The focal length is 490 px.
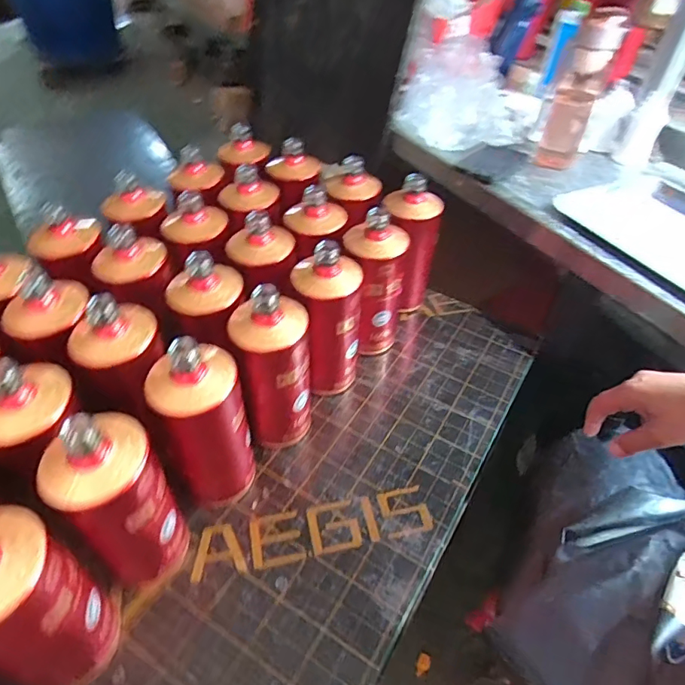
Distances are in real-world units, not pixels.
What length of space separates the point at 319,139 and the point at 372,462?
106.8cm

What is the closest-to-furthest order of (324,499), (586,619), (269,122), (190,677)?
1. (586,619)
2. (190,677)
3. (324,499)
4. (269,122)

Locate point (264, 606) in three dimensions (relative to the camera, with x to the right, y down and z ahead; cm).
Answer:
(-7.5, 25.5, 47.1)

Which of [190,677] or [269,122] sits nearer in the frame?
[190,677]

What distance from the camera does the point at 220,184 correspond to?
2.314 ft

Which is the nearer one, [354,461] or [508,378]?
[354,461]

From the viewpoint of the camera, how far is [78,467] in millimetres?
371

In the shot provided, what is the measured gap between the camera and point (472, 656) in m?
0.94

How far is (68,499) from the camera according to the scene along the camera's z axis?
363 millimetres

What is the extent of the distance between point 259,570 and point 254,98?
1.24 metres

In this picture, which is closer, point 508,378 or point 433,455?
point 433,455

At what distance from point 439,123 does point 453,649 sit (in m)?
1.01

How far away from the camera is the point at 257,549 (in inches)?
20.22

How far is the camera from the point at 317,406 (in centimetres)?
64.4

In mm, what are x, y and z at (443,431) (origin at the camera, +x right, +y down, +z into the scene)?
(130, 115, 626)

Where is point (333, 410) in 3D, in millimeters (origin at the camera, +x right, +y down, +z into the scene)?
(-11, 90, 643)

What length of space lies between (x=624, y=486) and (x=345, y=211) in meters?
0.48

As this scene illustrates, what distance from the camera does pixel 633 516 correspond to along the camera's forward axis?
1.595ft

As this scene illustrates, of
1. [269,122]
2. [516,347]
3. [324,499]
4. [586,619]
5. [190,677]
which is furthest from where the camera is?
[269,122]

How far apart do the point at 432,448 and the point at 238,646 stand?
300mm

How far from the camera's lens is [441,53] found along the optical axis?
904mm

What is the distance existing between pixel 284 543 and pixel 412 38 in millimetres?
945

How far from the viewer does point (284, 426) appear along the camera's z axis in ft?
1.95
